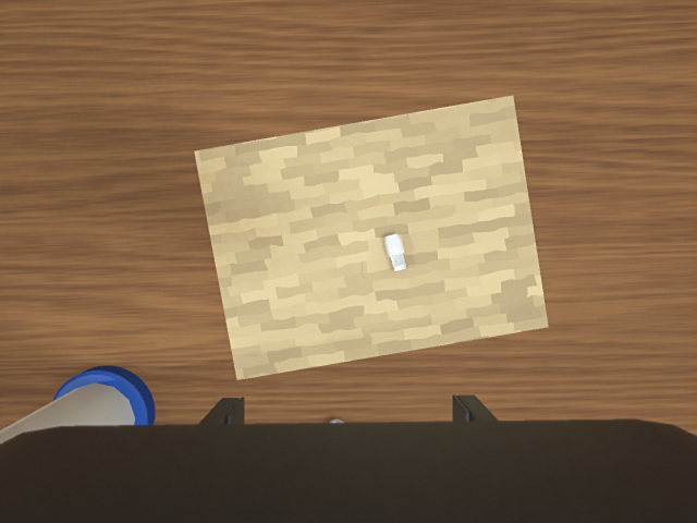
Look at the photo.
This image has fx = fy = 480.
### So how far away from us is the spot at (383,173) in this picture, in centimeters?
44.4 cm

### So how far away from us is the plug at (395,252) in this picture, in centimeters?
43.4 cm

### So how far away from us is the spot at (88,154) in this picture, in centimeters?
44.4 cm

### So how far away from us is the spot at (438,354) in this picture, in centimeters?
45.3 cm

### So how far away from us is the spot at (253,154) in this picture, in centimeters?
44.3 cm

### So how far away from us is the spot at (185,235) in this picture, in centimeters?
44.8 cm

